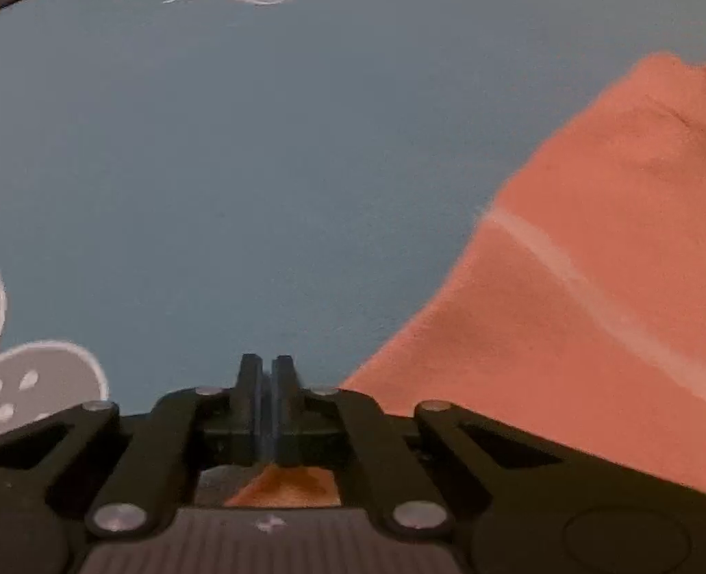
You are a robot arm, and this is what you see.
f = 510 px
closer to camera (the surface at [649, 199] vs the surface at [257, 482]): surface at [257, 482]
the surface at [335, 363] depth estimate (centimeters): 17
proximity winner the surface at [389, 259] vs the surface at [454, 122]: surface at [389, 259]
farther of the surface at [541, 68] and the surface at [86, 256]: surface at [541, 68]
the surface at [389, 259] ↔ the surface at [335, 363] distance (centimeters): 5
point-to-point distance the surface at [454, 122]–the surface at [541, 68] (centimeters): 8
